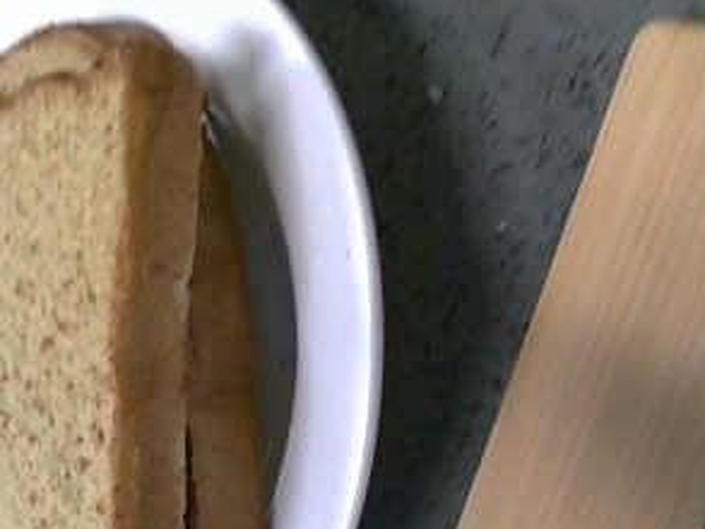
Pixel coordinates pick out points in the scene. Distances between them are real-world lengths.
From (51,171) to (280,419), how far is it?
0.068m

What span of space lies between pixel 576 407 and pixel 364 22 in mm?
95

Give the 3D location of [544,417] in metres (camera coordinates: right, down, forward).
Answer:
(0.032, 0.026, 0.163)

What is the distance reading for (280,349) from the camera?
0.194 m

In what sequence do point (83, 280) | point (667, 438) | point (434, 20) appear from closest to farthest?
point (667, 438) → point (83, 280) → point (434, 20)

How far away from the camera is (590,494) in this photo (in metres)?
0.158

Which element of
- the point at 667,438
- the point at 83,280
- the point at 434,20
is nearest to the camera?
the point at 667,438

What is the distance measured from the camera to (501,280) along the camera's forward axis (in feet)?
0.599

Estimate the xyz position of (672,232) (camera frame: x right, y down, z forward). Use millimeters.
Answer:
(50, -5, 160)

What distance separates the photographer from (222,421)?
0.609 ft

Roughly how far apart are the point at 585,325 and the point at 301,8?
0.330ft

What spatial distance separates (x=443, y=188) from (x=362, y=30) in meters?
0.042

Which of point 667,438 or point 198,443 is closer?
point 667,438

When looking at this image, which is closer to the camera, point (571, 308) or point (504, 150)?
point (571, 308)

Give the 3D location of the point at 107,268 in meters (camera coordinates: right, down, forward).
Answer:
(-0.046, 0.001, 0.174)

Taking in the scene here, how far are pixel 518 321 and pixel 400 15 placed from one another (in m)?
0.069

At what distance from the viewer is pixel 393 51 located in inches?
7.99

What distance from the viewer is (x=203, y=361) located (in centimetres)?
18.6

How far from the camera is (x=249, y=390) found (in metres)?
0.191

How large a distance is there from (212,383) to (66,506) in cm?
3.7

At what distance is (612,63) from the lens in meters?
0.176

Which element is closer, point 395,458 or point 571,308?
point 571,308

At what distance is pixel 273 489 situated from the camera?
7.44 inches
